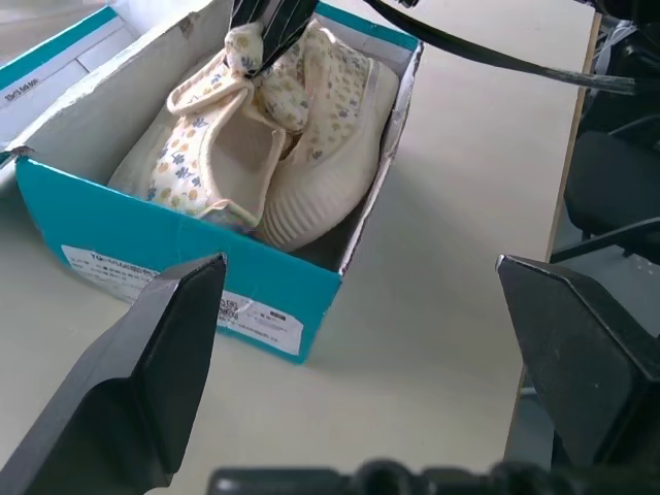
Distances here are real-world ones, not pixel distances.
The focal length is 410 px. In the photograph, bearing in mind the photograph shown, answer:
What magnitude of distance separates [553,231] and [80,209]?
305 millimetres

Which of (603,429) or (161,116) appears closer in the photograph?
(603,429)

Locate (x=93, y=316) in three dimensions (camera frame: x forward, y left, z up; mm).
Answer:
(205, 121, -34)

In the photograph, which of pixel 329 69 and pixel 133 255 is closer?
pixel 133 255

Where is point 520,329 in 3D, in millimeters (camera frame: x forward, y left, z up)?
(89, -42, -18)

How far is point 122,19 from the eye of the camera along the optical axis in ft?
1.00

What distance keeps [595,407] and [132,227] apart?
157 millimetres

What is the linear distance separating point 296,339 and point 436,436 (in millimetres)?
85

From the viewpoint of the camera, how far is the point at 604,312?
0.225 feet

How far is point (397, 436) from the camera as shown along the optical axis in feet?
0.64

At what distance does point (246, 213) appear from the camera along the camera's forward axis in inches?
6.91

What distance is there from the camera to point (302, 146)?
212mm

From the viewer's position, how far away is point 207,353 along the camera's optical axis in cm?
8.6

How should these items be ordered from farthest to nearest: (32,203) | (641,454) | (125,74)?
(125,74) > (32,203) > (641,454)

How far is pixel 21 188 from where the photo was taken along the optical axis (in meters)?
0.16

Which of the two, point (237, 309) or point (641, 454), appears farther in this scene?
point (237, 309)

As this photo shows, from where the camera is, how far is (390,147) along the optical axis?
20.8 centimetres

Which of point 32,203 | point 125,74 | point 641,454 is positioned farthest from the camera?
point 125,74

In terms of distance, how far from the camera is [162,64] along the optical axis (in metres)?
0.22

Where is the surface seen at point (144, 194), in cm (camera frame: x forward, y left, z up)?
(18.6, 8.5, 2.5)

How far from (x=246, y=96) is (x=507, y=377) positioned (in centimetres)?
20.2

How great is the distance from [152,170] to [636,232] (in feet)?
3.33

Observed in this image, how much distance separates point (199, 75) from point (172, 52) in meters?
0.04
